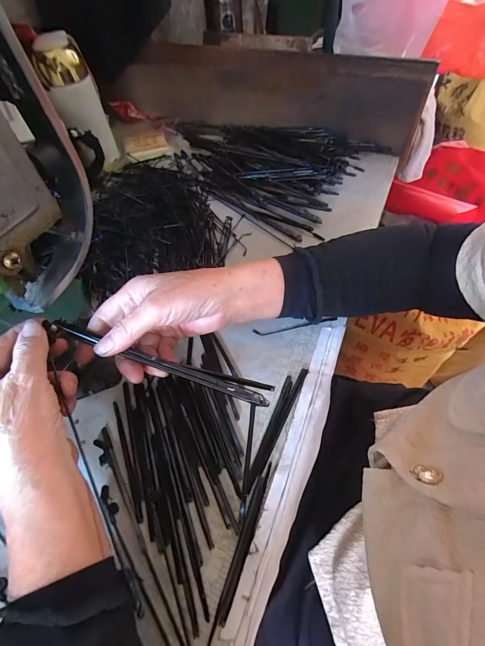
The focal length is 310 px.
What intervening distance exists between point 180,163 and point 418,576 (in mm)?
566

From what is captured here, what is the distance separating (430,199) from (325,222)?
372 millimetres

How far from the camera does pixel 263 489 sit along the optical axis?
23.5 cm

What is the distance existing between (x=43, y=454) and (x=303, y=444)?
179 mm

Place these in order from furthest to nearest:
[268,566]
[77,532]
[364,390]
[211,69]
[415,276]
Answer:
[211,69] > [364,390] > [415,276] > [268,566] > [77,532]

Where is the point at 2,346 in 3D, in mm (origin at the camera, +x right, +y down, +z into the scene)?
(-173, 17, 225)

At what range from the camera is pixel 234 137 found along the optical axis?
0.528 meters

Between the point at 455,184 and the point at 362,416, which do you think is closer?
the point at 362,416

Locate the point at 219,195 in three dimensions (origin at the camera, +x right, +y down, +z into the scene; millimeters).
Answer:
(-34, -187, 455)

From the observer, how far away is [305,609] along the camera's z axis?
299 millimetres

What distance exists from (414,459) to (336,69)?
1.744 feet

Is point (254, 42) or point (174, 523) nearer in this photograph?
point (174, 523)

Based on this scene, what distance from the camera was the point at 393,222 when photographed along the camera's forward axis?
753 millimetres

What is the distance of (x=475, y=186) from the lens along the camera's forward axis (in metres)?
0.688

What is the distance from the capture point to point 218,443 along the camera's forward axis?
256mm

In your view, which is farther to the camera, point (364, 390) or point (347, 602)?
point (364, 390)

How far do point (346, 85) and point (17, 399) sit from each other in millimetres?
573

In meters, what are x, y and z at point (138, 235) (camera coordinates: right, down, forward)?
(-0.128, -0.109, 0.386)

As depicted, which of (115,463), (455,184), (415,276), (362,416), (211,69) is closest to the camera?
(115,463)

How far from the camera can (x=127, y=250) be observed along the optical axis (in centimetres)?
37.9

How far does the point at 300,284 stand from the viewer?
275 mm

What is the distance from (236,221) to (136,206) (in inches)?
5.25

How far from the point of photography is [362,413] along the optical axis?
0.421m
